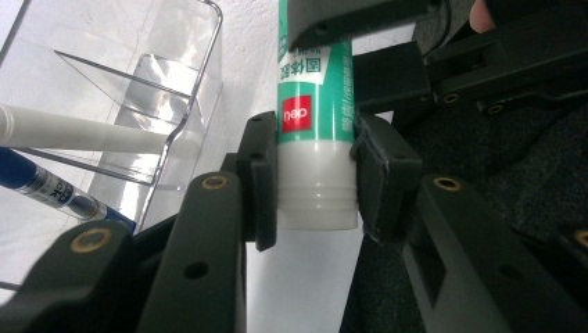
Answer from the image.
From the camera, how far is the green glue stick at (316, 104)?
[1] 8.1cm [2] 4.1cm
1

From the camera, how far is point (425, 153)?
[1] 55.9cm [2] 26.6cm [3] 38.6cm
2

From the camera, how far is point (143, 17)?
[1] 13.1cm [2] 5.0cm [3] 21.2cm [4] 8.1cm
3

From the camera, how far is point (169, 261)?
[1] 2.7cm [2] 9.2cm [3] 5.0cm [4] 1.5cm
3

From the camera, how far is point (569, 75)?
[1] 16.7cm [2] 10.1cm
2

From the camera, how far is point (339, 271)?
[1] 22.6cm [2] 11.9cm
1

